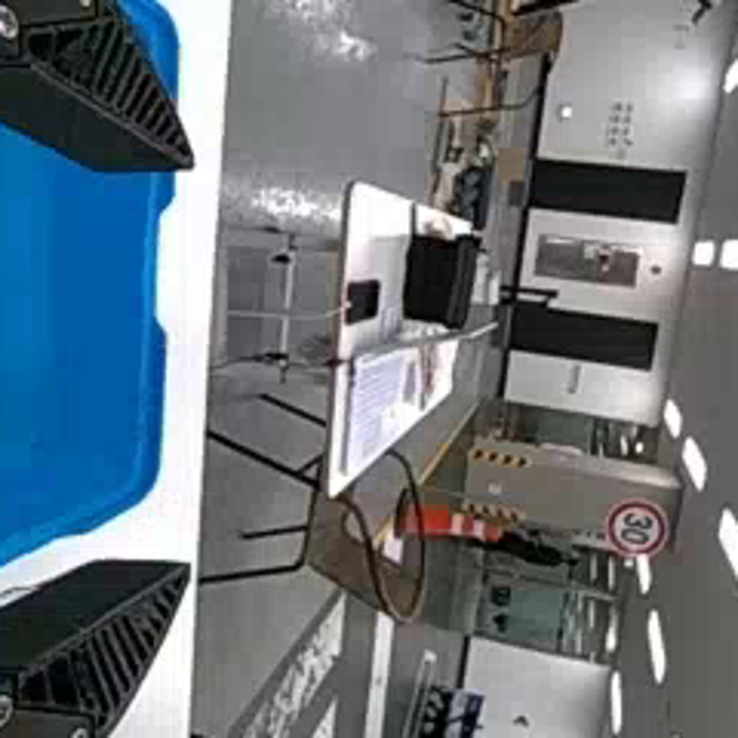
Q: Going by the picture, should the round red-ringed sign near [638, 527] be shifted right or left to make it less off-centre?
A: left
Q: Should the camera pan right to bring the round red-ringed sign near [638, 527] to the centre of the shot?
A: yes
